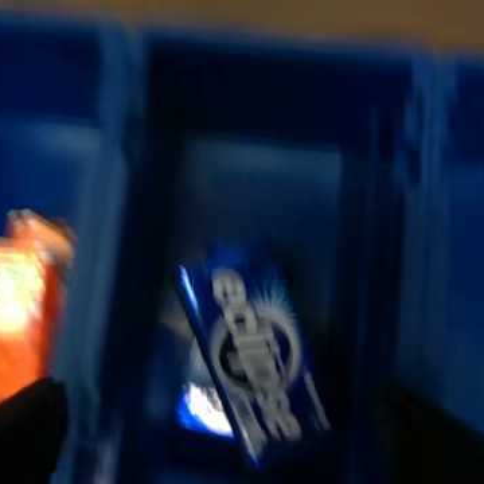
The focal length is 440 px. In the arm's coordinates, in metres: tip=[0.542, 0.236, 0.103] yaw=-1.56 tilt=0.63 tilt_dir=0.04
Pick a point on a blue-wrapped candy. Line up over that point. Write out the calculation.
Blue-wrapped candy: at (249, 355)
Where the gripper would land: (231, 354)
Error right in the picture ≈ 0.007 m
Error up in the picture ≈ 0.000 m
Picture right, in the arm's axes = (cos(yaw), sin(yaw)) = (cos(-1.56), sin(-1.56)) = (0.011, -1.000)
Picture up, in the arm's axes = (-sin(yaw), cos(yaw)) = (1.000, 0.011)
Move = error right × picture right + error up × picture up = 0.007 × (0.011, -1.000) + 0.000 × (1.000, 0.011) = (0.000, -0.007) m
New position = tip + move = (0.542, 0.236) + (0.000, -0.007) = (0.542, 0.229) m
Length of the move = √(0.000² + (-0.007)²) = 0.007 m
Already lined up (within 0.02 m)? 0.007 < 0.02, so yes
